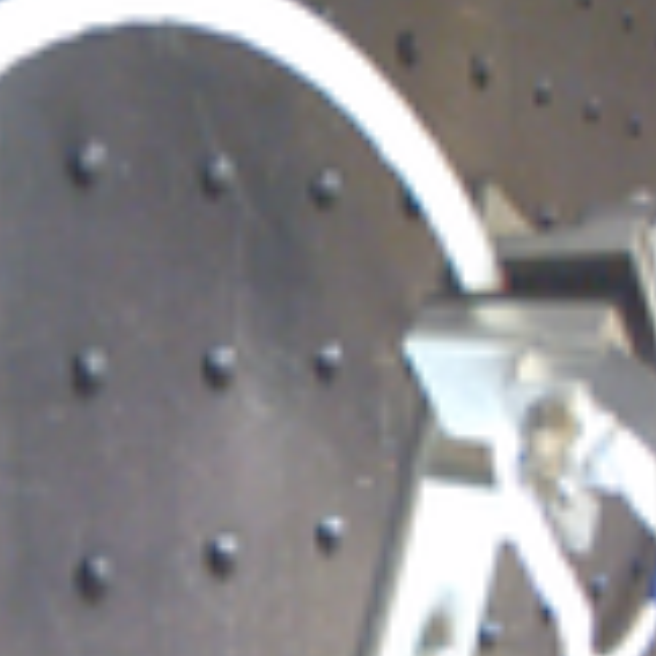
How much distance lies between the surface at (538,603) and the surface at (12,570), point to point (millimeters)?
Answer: My estimate is 135 mm.
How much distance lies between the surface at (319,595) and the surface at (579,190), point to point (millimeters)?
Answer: My estimate is 114 mm.
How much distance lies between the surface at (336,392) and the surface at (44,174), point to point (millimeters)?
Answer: My estimate is 66 mm.
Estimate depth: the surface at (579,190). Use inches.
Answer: 8.9 in from the camera.
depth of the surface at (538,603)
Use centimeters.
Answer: Approximately 21.0 cm.
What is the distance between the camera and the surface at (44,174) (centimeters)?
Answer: 12.9 cm, roughly.
